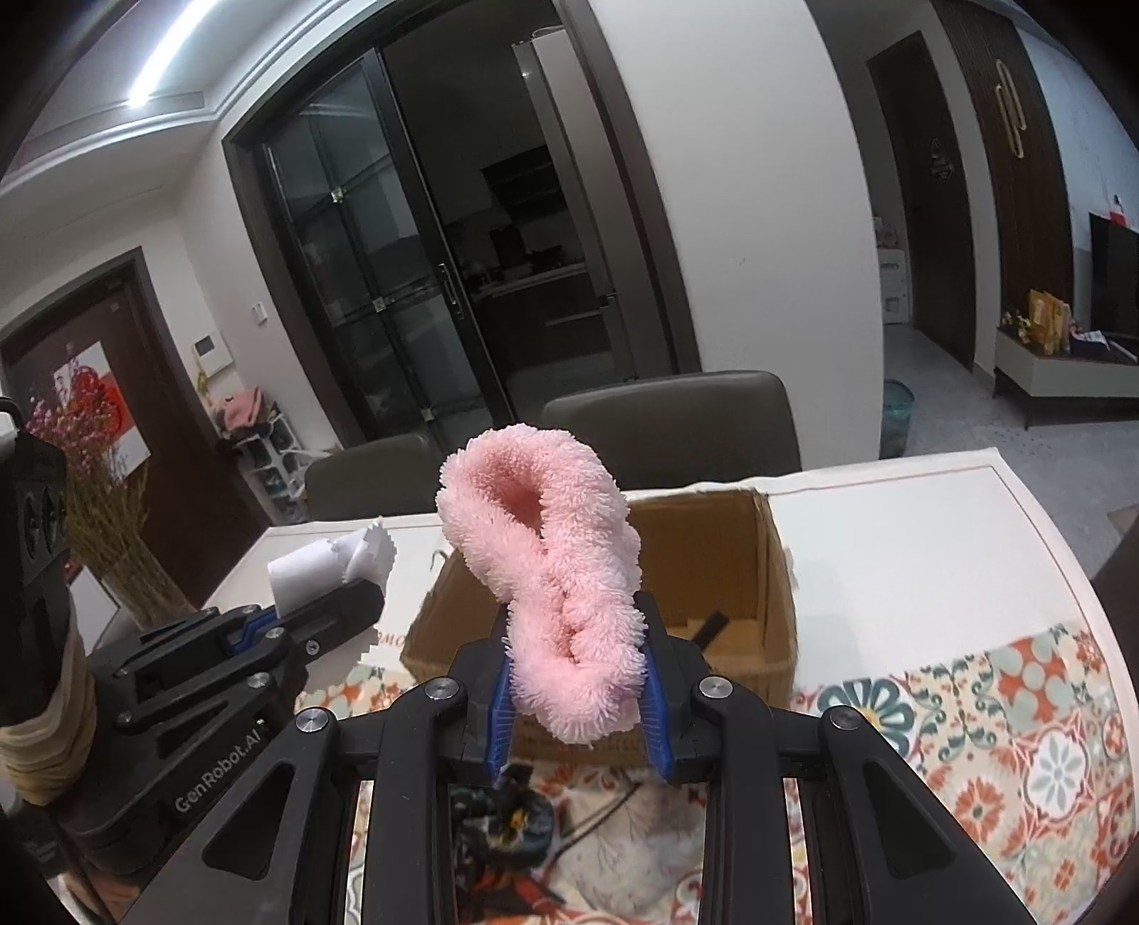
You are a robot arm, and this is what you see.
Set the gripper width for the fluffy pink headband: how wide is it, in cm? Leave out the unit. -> 3.6
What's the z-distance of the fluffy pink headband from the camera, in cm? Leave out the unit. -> 10.2
